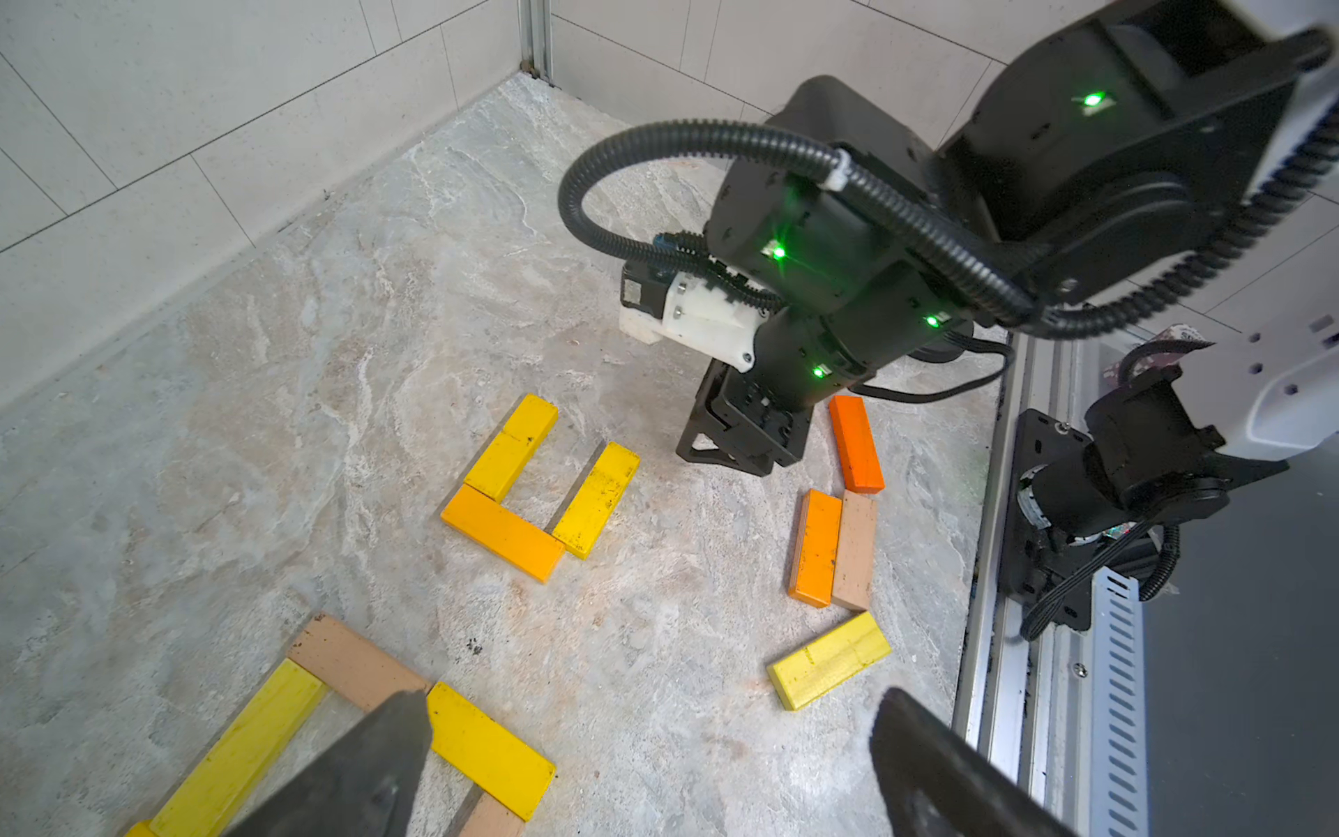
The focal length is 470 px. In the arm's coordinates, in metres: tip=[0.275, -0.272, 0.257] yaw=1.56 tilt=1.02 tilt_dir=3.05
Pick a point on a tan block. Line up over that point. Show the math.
Tan block: at (356, 664)
Where the gripper would land: (602, 731)
Error right in the image ≈ -0.155 m
Error up in the image ≈ 0.033 m
Image right, in the arm's axes = (cos(yaw), sin(yaw)) = (cos(1.56), sin(1.56)) = (0.011, 1.000)
Image up, in the arm's axes = (-sin(yaw), cos(yaw)) = (-1.000, 0.011)
Move = error right × image right + error up × image up = -0.155 × (0.011, 1.000) + 0.033 × (-1.000, 0.011) = (-0.035, -0.155) m
Target = tip + move = (0.275, -0.272) + (-0.035, -0.155) = (0.240, -0.427) m
Distance to move = √((-0.035)² + (-0.155)²) = 0.159 m
Lined up before the move (within 0.02 m)? 0.159 ≥ 0.02, so no
